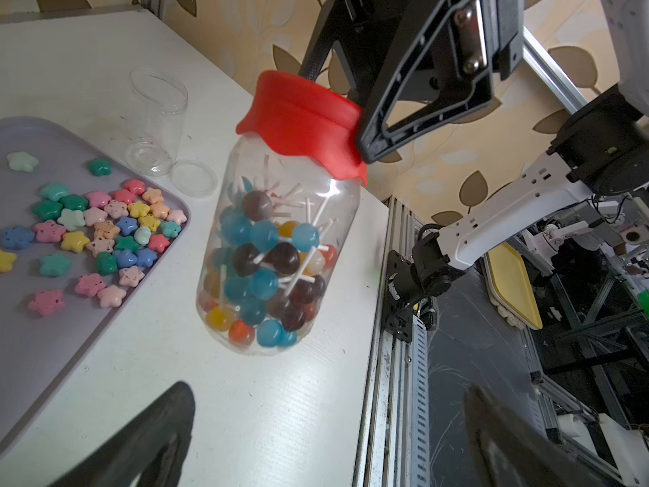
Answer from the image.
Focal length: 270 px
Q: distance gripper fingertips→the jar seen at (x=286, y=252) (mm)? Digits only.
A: 67
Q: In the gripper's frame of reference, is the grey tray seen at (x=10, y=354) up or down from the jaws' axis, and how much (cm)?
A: down by 9.7
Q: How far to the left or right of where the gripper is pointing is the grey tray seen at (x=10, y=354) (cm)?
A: left by 27.4
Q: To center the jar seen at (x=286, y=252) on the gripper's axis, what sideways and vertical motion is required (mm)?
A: left by 22, up by 21
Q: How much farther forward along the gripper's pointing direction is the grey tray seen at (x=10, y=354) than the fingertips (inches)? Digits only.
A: 4.1
